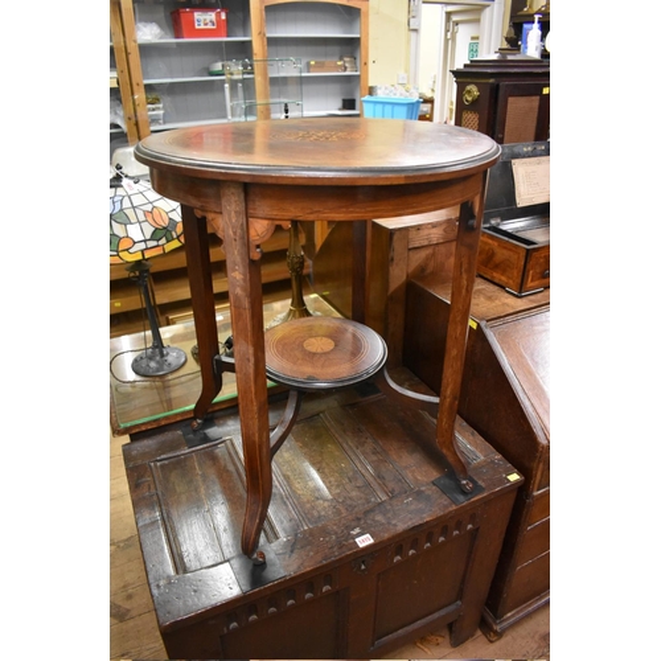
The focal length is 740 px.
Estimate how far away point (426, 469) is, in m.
2.74
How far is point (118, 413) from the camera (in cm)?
287.5
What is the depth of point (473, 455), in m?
2.80
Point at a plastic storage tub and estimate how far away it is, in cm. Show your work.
Position in the image: (390, 107)
Endpoints: (362, 106), (419, 109)
Size in pixels = √((419 − 362)² + (109 − 106)²) = 57 px
Real size ≈ 32.2 cm
Distance = focal length × real size ÷ size in pixels = 740 × 32.2 ÷ 57 = 418.0 cm
